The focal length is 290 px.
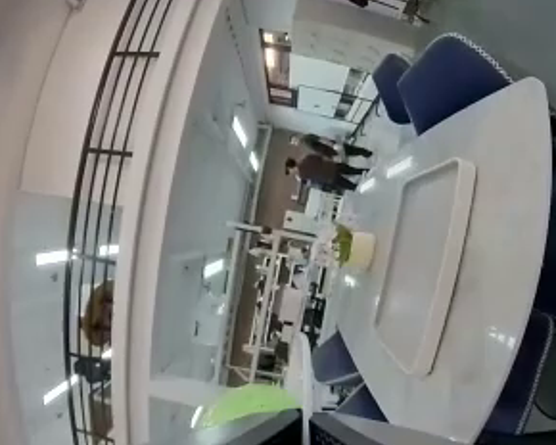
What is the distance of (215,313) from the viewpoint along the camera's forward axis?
10.142 feet

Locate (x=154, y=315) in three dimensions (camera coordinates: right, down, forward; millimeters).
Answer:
(-1435, 1022, 3105)

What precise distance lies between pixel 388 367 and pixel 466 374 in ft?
0.952

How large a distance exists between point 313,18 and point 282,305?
12.139 ft

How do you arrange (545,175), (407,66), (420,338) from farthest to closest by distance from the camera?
(407,66)
(420,338)
(545,175)

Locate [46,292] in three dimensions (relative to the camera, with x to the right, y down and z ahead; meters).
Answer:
(-4.146, 1.075, 4.409)

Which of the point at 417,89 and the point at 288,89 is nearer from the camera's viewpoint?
the point at 417,89

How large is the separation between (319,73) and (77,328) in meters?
5.590

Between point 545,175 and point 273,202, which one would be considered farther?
point 273,202

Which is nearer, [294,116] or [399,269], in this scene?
[399,269]

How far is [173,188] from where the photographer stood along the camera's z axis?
3192 millimetres

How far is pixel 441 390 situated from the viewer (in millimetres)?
362

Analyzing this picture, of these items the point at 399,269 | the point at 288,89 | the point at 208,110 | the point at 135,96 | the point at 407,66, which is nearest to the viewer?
the point at 399,269

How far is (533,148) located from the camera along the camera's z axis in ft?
0.972

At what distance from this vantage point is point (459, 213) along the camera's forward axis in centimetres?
42.2

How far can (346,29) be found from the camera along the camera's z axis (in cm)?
354.9

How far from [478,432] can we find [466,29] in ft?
9.163

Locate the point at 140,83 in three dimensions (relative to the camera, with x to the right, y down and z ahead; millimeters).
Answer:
(-1668, -1725, 3358)

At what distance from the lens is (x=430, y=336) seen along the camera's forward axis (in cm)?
41.2

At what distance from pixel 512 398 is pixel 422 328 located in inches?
13.57

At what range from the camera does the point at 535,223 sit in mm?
272

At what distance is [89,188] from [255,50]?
11.873ft

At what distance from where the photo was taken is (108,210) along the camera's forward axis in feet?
11.055
